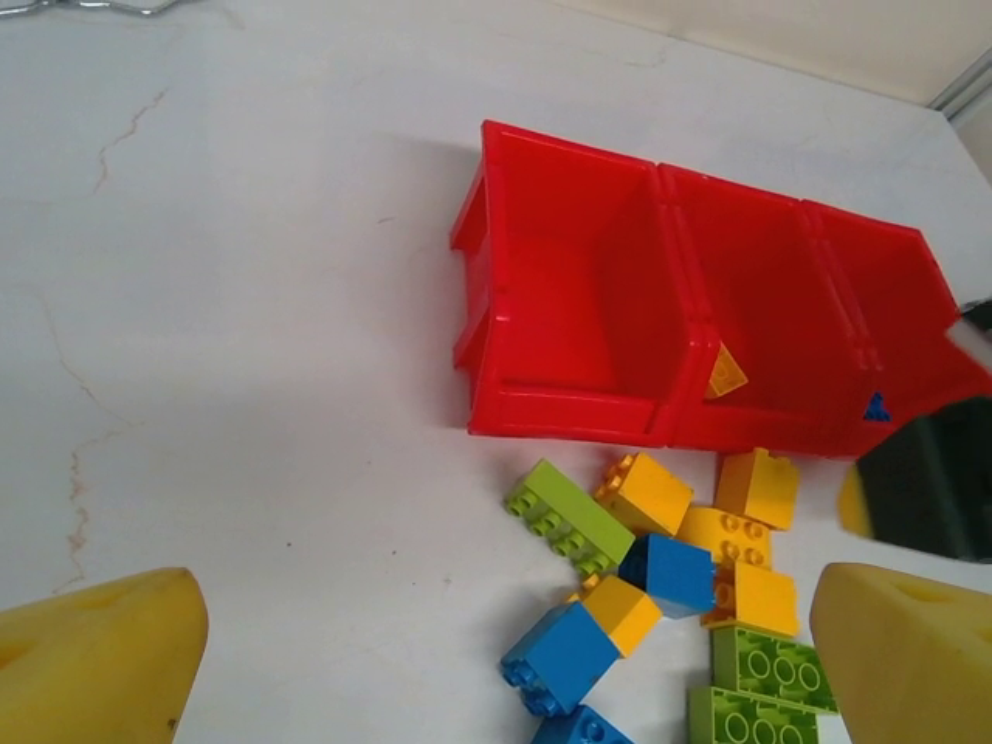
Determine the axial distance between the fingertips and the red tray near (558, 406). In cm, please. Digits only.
21
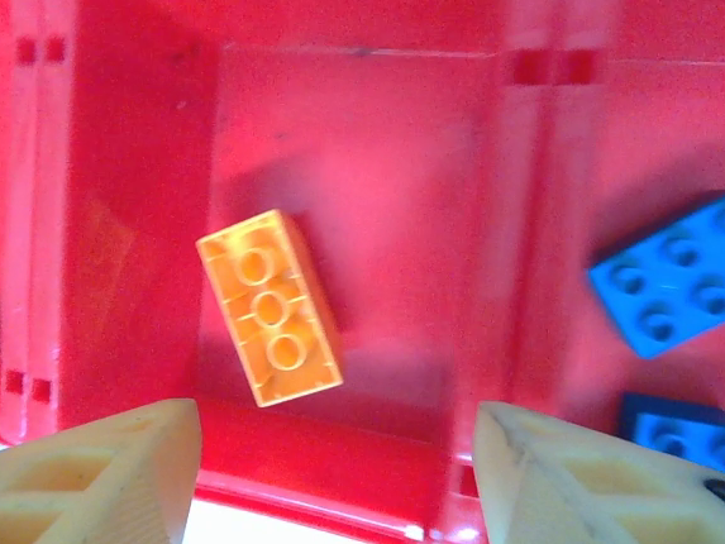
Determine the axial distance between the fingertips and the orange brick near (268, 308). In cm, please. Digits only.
8
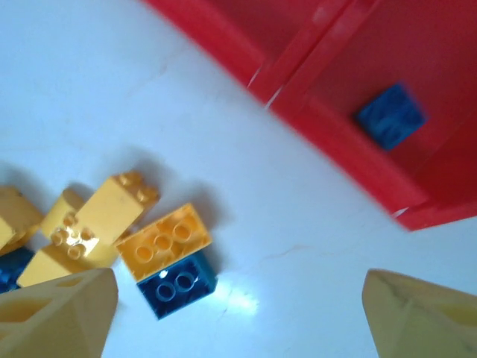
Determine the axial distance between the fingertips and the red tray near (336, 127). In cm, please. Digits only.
9
